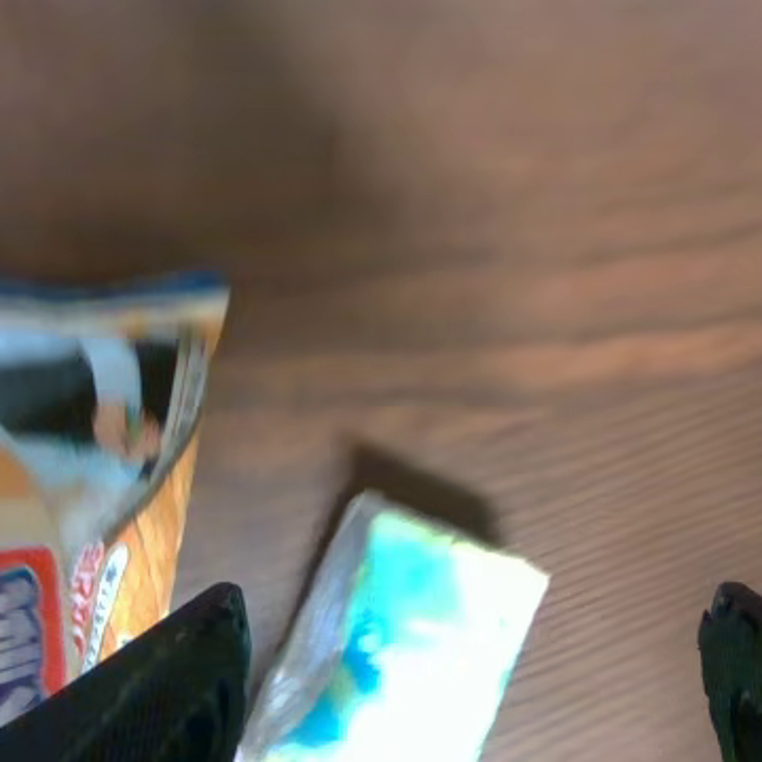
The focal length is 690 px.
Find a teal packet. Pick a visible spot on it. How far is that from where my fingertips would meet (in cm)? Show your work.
Where the fingertips would meet: pixel (462, 625), depth ≈ 9.5 cm
Teal packet: pixel (388, 678), depth ≈ 15.4 cm
Forward = object depth - fingertip depth = 15.4 - 9.5 = 5.9 cm
Right of the fingertips ≈ -1.7 cm
Down from the fingertips ≈ 3.3 cm
Straight-line distance = √(forward² + right² + down²) = √(5.9² + (-1.7)² + 3.3²) = 7.0 cm
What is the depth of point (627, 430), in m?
0.226
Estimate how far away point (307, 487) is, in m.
0.183
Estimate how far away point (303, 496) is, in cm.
18.2
